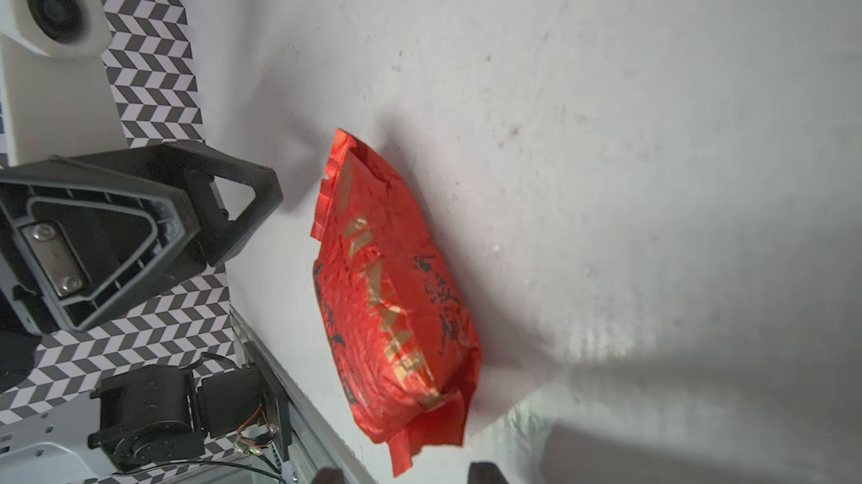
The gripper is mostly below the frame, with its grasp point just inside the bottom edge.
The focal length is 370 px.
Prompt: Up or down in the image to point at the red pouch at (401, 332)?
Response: It has to go up to point at the red pouch.

